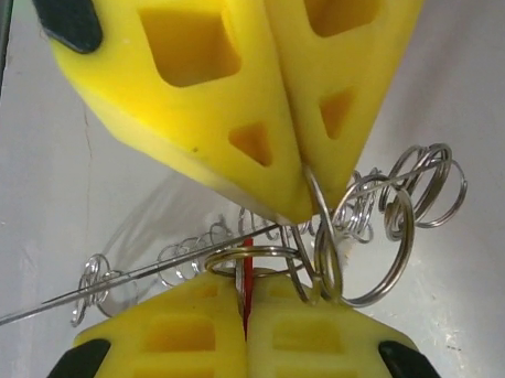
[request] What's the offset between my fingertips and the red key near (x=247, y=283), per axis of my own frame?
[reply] Right: 1 millimeter, up: 10 millimeters, back: 8 millimeters.
